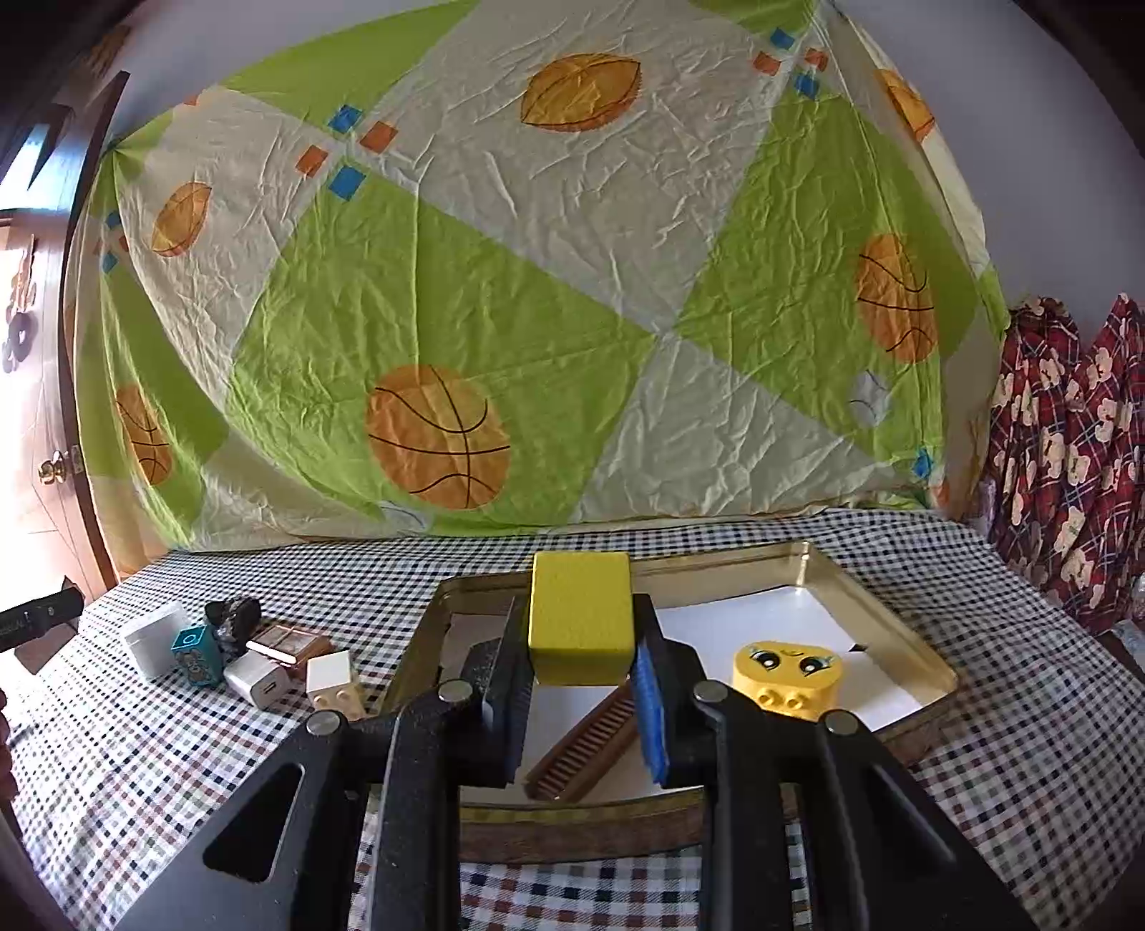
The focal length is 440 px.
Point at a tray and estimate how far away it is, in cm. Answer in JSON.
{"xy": [534, 832], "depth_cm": 13.3}
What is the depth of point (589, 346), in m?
0.414
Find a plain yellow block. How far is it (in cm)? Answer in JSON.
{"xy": [582, 638], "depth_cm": 9.4}
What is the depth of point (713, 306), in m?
0.402
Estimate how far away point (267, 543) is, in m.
0.500
